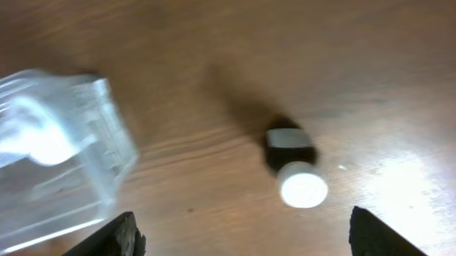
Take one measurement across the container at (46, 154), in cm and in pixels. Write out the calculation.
Actual size ~ 13.9 cm
Opposite edges: (0, 80), (53, 237)
Apparent size = sqrt((53 - 0)**2 + (237 - 80)**2) = 166 px
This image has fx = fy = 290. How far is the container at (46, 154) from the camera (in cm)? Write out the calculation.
Depth = focal length * actual size / apparent size = 290 * 13.9 / 166 = 24.3 cm
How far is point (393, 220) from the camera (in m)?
0.336
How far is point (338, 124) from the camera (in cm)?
30.8
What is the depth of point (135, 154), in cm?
32.3
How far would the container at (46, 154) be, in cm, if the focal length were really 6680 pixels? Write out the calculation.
Depth = focal length * actual size / apparent size = 6680 * 13.9 / 166 = 559.3 cm
